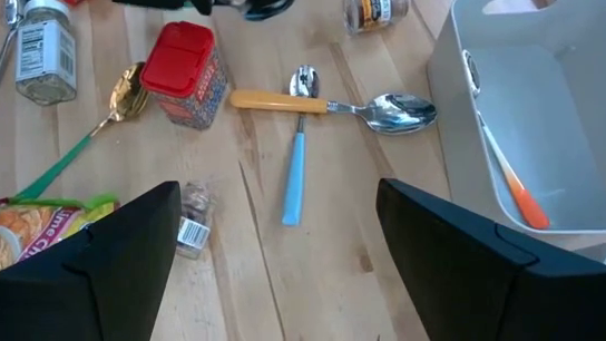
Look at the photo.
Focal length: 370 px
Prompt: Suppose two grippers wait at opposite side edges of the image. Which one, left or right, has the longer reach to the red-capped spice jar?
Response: right

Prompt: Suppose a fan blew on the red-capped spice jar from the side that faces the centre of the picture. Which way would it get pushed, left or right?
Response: left

